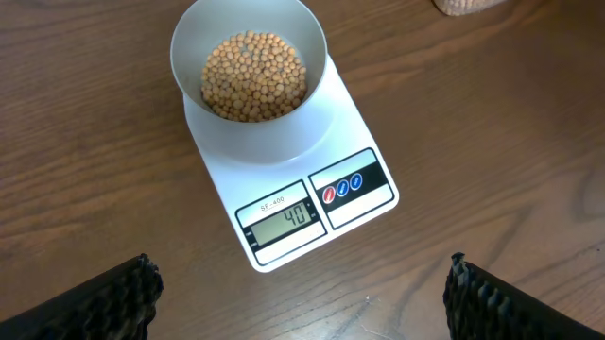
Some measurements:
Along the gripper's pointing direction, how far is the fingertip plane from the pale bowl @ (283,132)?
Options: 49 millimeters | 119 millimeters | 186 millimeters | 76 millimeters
186 millimeters

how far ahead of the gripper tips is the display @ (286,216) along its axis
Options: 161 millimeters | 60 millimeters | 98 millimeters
161 millimeters

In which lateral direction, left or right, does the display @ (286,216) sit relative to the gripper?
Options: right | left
left

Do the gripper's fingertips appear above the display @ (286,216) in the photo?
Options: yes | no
no

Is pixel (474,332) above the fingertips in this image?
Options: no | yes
no

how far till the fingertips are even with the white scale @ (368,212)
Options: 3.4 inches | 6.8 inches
6.8 inches

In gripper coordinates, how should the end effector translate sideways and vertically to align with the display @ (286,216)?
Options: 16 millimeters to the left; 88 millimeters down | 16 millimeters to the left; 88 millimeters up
16 millimeters to the left; 88 millimeters down

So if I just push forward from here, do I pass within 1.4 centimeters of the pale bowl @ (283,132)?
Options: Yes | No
No

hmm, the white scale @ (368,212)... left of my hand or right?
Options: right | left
right

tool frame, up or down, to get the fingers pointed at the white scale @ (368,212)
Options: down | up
down

